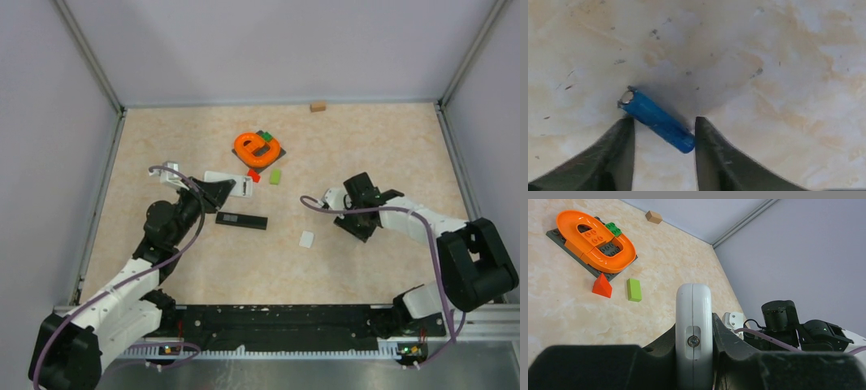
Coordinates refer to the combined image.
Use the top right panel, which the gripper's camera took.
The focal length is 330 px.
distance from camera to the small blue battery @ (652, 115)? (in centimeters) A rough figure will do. 14 centimeters
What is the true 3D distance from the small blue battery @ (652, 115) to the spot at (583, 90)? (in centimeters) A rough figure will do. 3 centimeters
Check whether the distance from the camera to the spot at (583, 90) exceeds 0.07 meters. yes
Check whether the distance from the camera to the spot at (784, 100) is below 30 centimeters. yes
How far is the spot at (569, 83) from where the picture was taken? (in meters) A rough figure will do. 0.13 meters
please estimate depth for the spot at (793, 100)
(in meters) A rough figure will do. 0.17 meters
